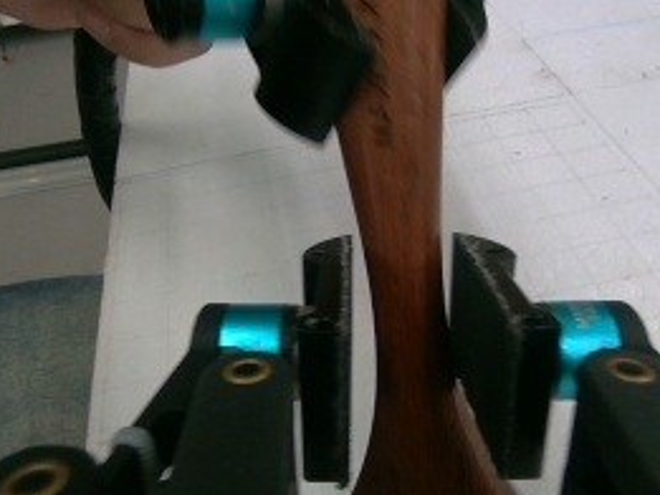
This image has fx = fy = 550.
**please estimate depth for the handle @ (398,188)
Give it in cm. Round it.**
9 cm.

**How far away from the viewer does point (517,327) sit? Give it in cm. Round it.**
7 cm.

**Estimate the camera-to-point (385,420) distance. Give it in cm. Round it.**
9 cm.

